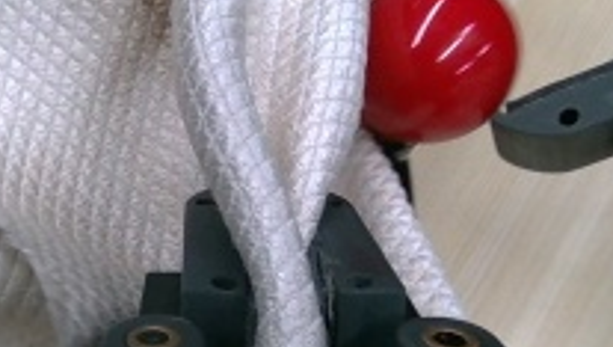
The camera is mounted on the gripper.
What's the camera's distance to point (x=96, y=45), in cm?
13.4 centimeters
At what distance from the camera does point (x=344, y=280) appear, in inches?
3.3 inches
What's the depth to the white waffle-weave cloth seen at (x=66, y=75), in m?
0.133 meters
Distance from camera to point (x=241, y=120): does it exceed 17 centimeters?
No
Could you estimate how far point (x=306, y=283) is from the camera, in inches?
3.4 inches
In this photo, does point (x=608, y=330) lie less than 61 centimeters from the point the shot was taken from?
Yes
